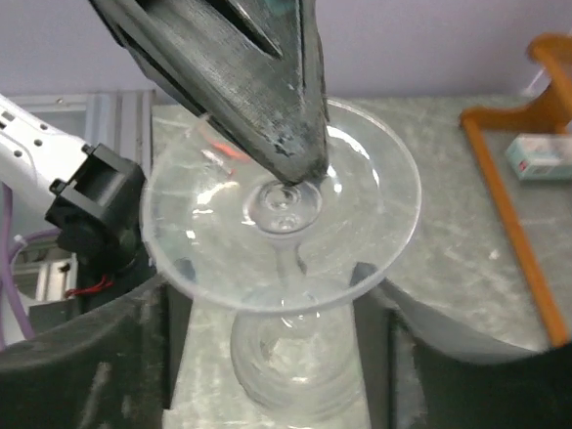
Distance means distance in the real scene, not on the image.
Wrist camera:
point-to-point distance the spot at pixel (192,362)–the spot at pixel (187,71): 0.38m.
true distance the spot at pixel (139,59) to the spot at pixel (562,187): 0.70m.
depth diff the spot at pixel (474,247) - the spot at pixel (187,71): 0.45m.
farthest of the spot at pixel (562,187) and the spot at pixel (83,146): The spot at pixel (562,187).
